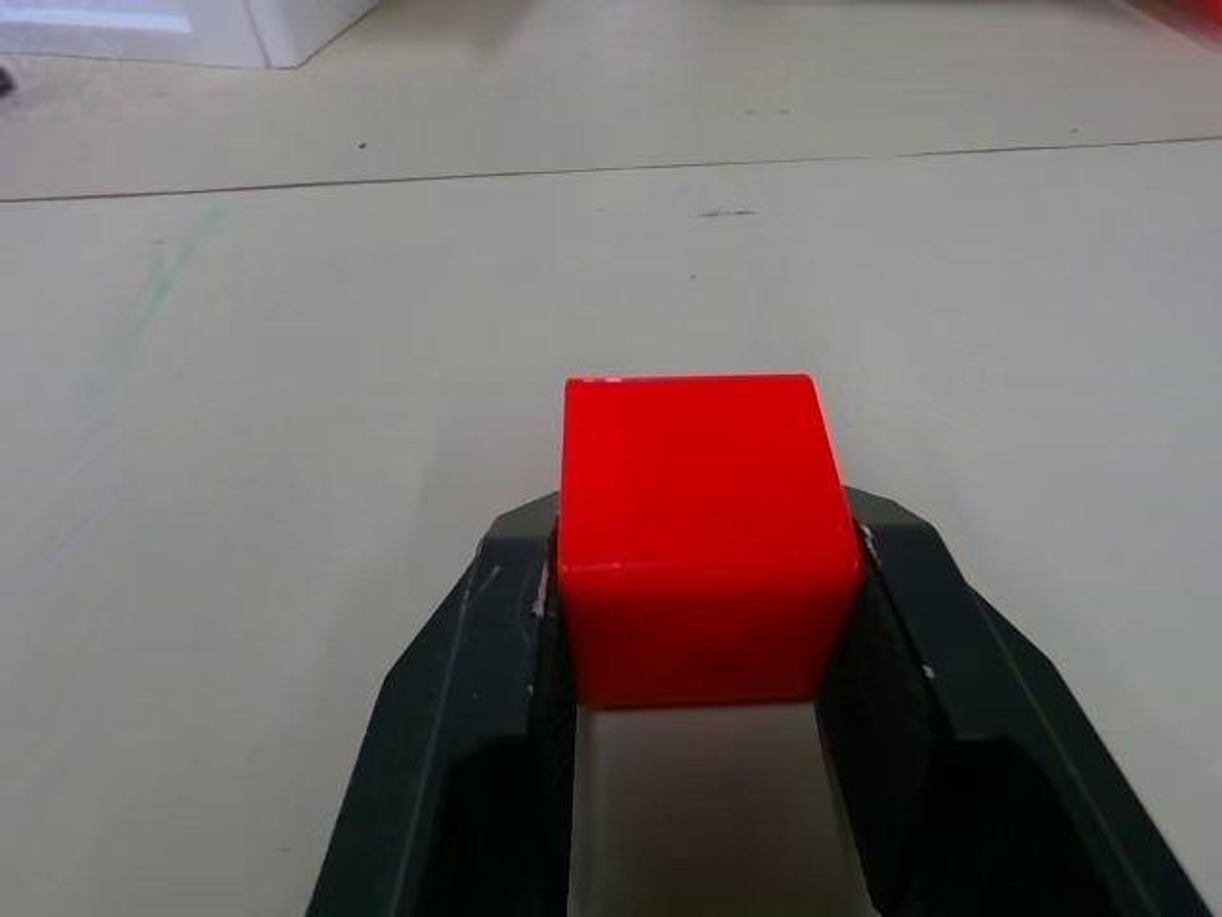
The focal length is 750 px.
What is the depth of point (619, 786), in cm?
8.3
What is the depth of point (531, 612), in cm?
6.3
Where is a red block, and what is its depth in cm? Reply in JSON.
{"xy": [711, 562], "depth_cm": 6.9}
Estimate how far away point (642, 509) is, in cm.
7.3
